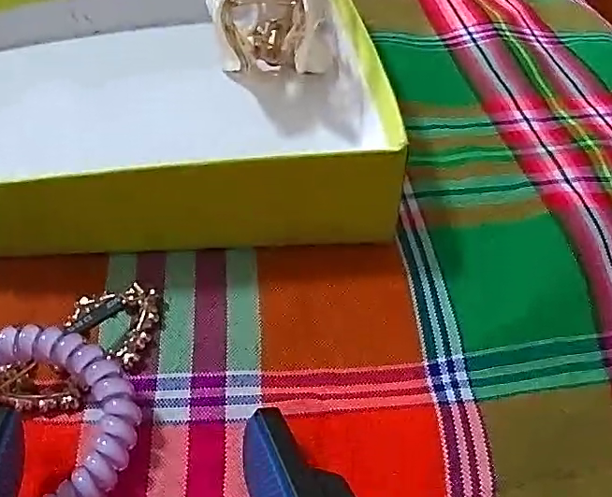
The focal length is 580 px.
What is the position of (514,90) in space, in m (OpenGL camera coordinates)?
(0.090, 0.064, -0.223)

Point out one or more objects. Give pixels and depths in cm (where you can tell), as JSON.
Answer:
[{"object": "yellow-green box", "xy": [38, 218], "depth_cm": 14.2}, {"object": "purple coil tie", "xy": [81, 400]}]

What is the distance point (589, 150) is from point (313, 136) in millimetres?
105

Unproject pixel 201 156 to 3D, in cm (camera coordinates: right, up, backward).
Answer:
(-3.4, 3.0, -18.6)

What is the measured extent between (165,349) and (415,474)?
6.8 centimetres

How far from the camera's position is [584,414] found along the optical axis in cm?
13.1

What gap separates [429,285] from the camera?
0.16 m

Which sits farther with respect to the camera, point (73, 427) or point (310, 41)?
point (310, 41)

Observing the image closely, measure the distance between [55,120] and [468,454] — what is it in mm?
179

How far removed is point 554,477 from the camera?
0.12 metres

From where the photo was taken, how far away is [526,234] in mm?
169

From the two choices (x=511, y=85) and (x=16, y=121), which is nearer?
(x=16, y=121)

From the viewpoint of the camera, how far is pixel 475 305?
15.2 centimetres

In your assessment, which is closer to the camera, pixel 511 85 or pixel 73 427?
pixel 73 427

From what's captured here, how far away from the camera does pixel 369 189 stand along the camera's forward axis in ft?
0.48

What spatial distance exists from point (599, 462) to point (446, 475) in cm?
4.3

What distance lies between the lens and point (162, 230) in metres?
0.15

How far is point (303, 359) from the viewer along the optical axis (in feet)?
0.46
